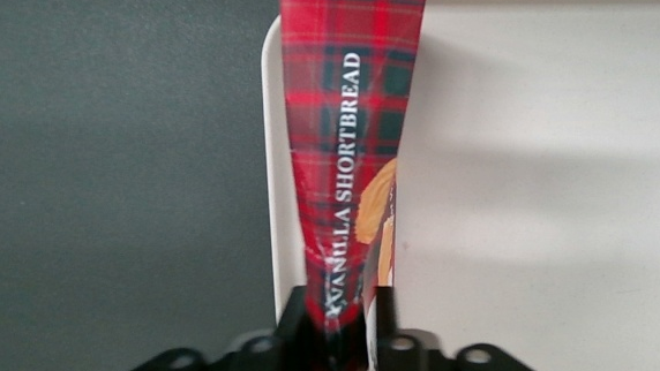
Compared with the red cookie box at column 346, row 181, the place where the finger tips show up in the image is lower.
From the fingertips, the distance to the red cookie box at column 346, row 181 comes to 0.06 meters.
